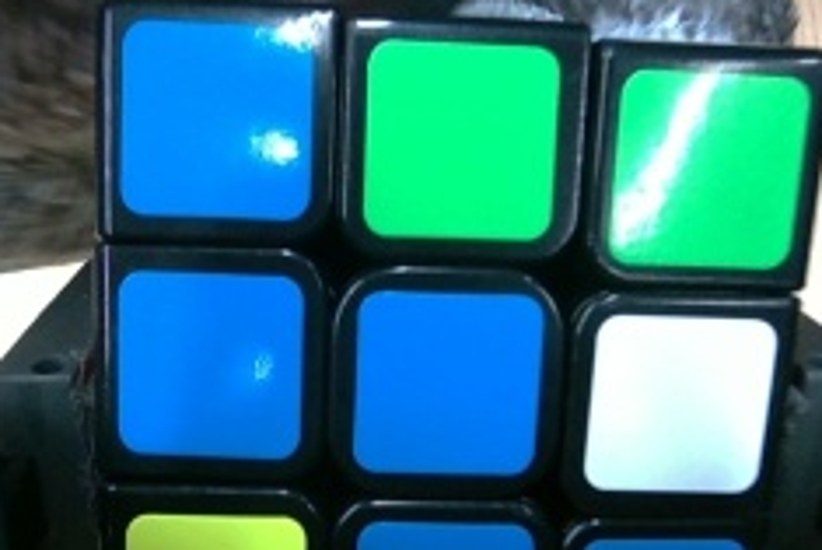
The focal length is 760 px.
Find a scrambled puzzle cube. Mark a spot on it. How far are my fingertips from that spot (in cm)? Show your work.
Where the fingertips would meet: at (415, 355), depth ≈ 11.2 cm
Scrambled puzzle cube: at (452, 253), depth ≈ 6.6 cm
Forward = object depth - fingertip depth = 6.6 - 11.2 = -4.6 cm
Right of the fingertips ≈ -0.1 cm
Down from the fingertips ≈ -1.2 cm
Straight-line distance = sqrt(forward^2 + right^2 + down^2) = sqrt((-4.6)^2 + (-0.1)^2 + (-1.2)^2) = 4.8 cm
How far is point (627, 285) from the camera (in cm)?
6.6
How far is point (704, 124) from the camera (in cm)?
6.3
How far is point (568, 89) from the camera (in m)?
0.062
